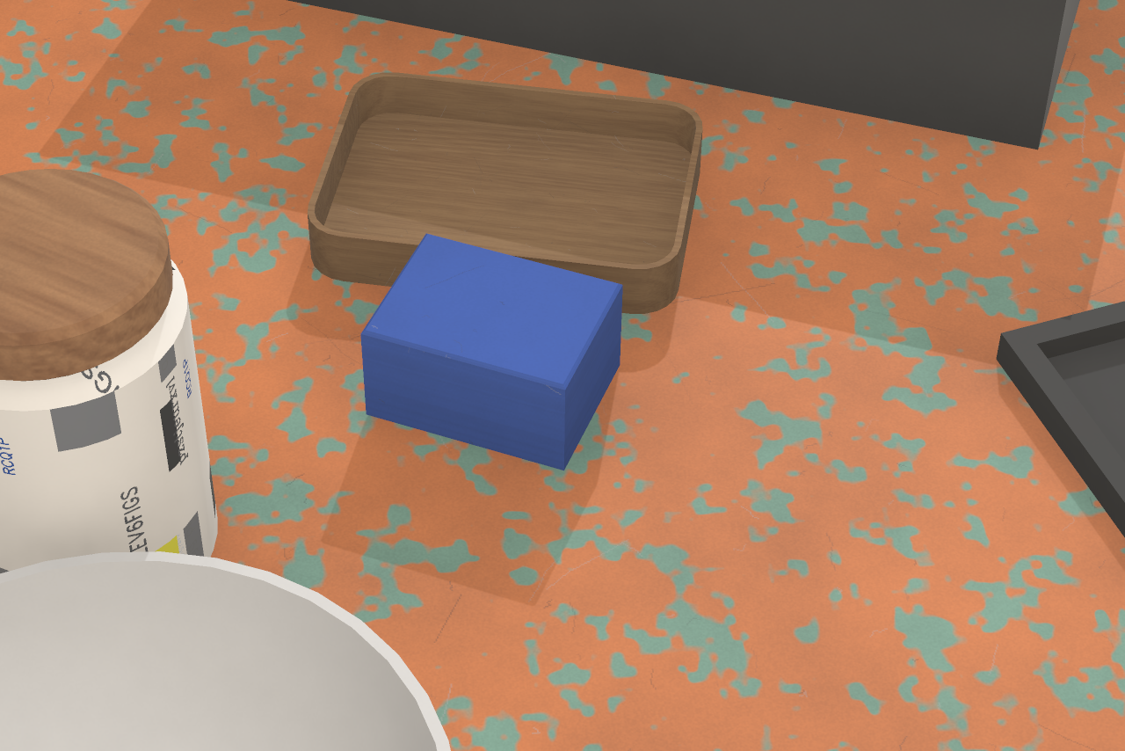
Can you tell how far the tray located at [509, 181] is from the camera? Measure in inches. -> 29.0 in
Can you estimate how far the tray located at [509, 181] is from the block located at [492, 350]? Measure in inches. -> 4.4 in
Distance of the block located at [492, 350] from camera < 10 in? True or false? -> false
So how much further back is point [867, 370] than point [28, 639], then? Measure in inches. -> 4.4 in
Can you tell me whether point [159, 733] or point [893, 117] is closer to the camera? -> point [159, 733]
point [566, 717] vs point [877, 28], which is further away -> point [877, 28]
